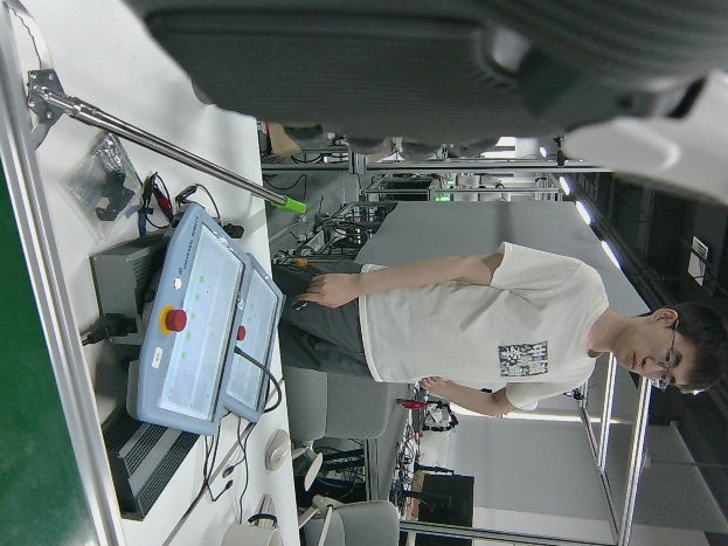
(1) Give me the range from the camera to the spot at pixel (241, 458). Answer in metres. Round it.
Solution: About 1.1 m from the camera.
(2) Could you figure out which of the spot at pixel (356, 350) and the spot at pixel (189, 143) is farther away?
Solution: The spot at pixel (356, 350), it's more distant.
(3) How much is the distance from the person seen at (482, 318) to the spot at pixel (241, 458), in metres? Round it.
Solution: Roughly 0.6 m.
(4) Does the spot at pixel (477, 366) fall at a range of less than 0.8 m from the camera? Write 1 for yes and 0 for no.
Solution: 0
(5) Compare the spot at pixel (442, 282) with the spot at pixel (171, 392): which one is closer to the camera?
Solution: The closer one is the spot at pixel (171, 392).
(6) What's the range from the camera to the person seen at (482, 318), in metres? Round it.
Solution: Looks like 1.3 m.
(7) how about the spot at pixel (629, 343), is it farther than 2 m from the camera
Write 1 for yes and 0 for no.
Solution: 0
